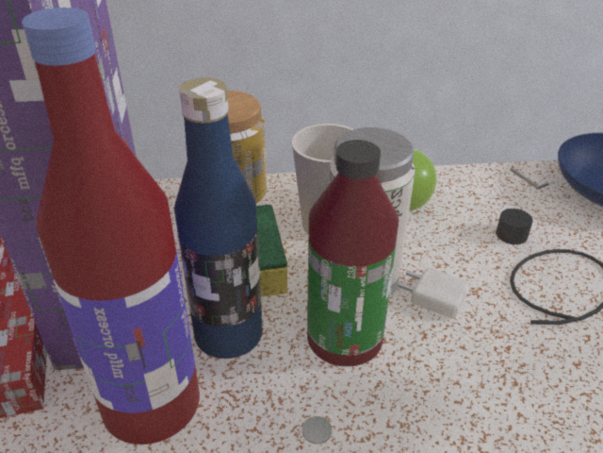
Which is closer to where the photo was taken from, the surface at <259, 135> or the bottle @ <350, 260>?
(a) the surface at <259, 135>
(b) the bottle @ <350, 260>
(b)

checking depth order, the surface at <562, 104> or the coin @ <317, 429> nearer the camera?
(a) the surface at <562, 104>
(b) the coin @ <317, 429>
(b)

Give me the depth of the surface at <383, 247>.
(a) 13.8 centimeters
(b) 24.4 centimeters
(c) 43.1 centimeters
(c)

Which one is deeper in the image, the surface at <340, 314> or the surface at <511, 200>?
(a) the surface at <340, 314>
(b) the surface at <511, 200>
(b)

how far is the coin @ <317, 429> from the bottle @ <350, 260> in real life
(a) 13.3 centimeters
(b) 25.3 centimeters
(a)

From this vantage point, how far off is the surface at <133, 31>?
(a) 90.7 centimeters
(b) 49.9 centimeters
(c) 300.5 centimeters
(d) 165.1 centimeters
(a)

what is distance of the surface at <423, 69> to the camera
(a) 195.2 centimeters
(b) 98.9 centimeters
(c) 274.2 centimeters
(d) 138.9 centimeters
(b)

